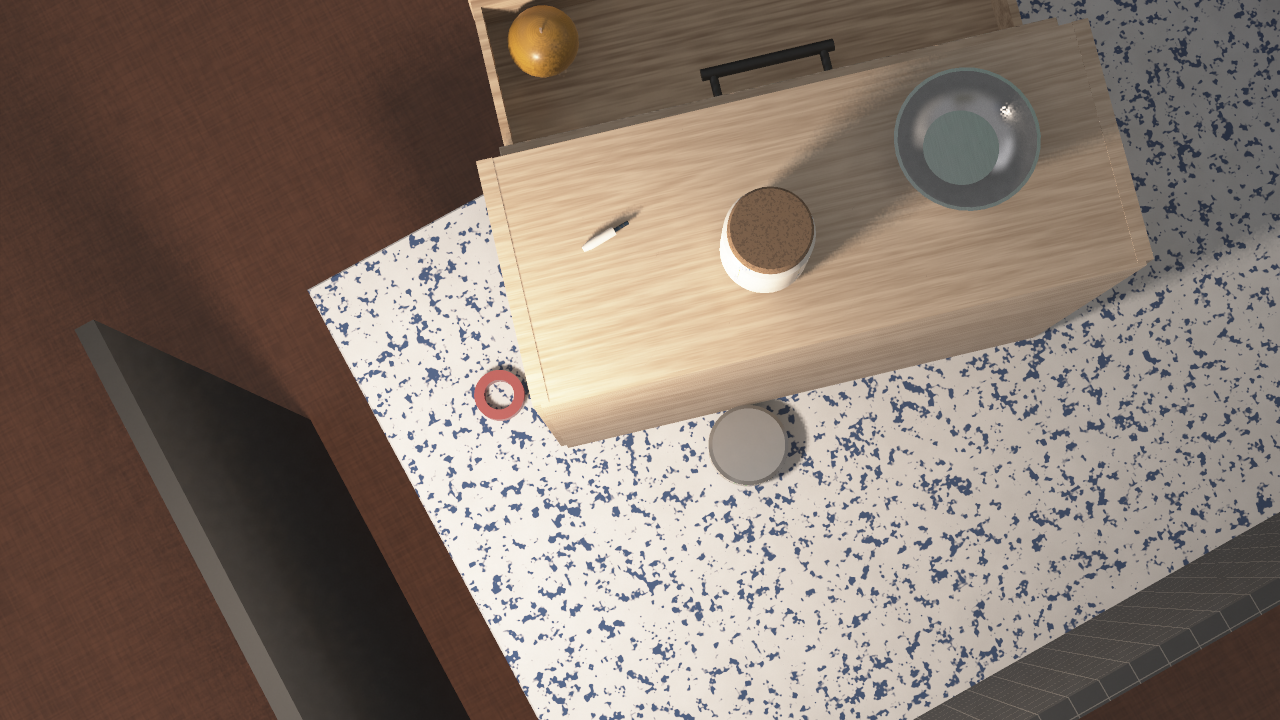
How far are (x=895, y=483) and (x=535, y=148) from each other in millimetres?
639

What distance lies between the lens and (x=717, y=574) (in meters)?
1.971

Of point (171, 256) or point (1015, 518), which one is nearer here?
point (1015, 518)

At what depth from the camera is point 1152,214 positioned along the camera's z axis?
6.602 ft

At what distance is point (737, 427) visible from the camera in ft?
6.411

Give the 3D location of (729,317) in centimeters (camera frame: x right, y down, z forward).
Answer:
(7.4, -3.5, 153.6)

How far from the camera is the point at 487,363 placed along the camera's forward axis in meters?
2.000

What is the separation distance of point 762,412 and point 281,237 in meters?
1.157

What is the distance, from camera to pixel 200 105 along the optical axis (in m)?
2.882

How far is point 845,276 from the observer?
153.9 centimetres

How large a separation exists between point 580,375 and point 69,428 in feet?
5.036

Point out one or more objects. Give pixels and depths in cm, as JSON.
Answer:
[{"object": "can", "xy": [748, 445], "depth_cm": 195.2}, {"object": "bowl", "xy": [967, 139], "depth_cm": 154.7}]

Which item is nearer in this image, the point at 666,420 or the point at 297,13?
the point at 666,420

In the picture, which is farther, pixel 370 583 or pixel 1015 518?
pixel 370 583

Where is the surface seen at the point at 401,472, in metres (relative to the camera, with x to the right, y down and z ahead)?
(-0.362, 0.171, 2.812)

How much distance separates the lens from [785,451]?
1952 millimetres

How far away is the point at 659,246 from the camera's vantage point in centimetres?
154.3

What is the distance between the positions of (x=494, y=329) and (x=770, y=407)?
0.310m
